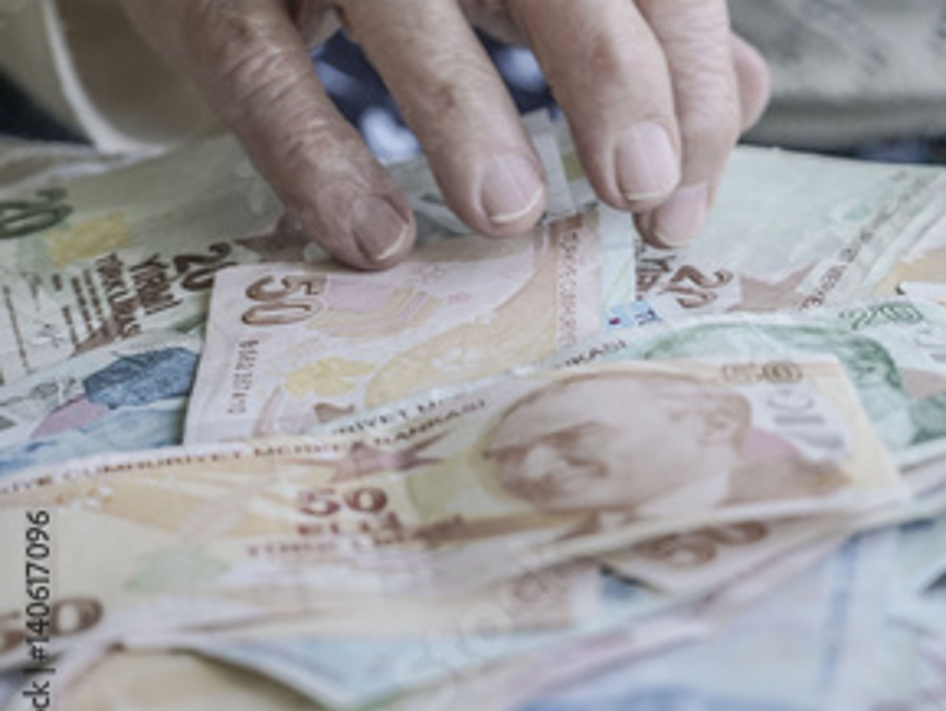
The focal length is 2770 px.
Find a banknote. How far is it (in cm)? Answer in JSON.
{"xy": [417, 653], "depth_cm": 43.3}
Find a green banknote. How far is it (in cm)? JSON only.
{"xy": [888, 371], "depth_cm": 50.2}
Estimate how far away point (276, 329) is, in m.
0.551
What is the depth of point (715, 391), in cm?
48.8
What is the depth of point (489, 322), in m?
0.552
